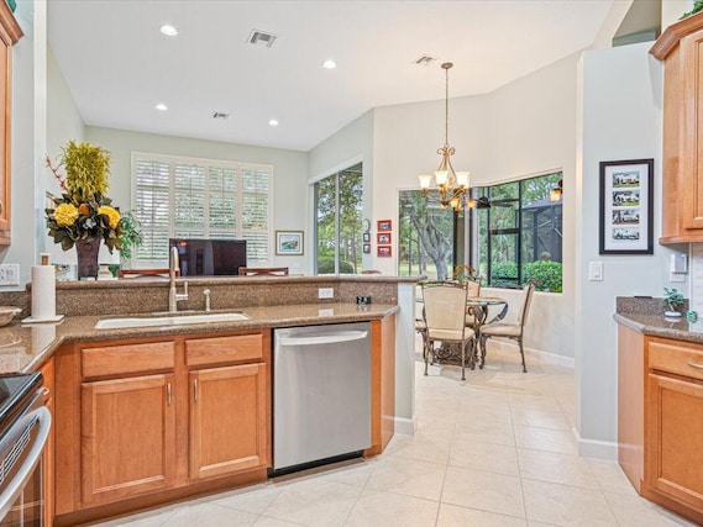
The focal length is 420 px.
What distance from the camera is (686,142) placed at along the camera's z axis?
89.1 inches

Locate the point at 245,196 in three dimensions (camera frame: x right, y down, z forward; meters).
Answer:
(-2.06, -1.29, 8.01)

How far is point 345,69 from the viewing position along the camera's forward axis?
4.90 metres

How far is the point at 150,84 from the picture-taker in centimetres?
519

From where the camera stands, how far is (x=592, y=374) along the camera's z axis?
267 cm

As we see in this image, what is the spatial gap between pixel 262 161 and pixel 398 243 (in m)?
3.64

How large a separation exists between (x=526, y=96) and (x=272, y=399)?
15.8ft

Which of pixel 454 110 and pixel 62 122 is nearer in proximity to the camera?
pixel 62 122

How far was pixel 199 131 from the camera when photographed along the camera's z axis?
7.18m

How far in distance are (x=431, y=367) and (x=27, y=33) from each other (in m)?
4.40

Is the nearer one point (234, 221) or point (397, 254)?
point (397, 254)

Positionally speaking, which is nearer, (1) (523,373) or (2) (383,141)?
(1) (523,373)

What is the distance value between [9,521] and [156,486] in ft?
3.51

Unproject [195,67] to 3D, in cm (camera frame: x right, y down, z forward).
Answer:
(-179, -226, 475)

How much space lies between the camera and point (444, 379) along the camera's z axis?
4289 millimetres

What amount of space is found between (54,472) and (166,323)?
76 cm

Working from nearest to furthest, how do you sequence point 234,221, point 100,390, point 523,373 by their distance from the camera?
point 100,390, point 523,373, point 234,221

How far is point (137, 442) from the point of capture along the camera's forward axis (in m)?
1.91

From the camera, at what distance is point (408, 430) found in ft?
9.66

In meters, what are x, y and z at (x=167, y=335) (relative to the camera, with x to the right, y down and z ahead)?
(-0.88, 0.34, 1.97)

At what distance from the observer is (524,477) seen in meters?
2.41

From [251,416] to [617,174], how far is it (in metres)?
2.59

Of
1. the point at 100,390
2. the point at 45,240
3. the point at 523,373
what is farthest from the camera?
the point at 523,373
